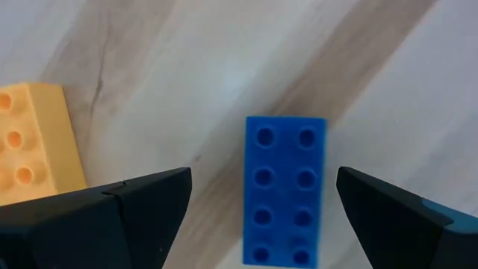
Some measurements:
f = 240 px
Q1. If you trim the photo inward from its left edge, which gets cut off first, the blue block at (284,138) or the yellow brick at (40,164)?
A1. the yellow brick

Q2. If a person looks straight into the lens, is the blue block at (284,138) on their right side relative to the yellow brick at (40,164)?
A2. no

